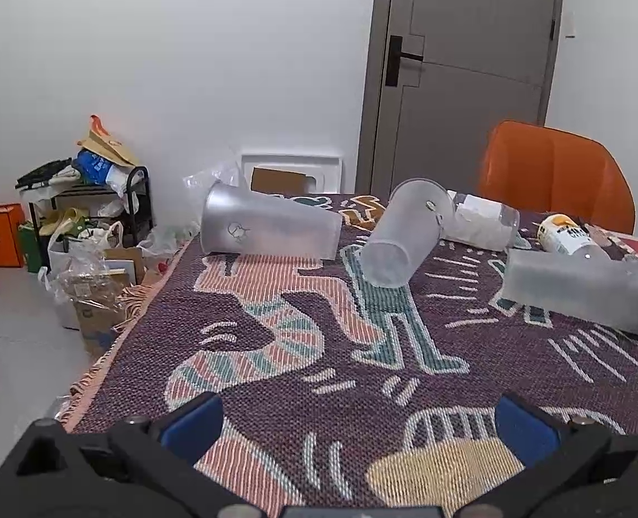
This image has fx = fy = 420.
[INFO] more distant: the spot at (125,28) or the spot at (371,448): the spot at (125,28)
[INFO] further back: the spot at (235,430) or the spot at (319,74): the spot at (319,74)
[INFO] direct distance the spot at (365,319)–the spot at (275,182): 147.9cm
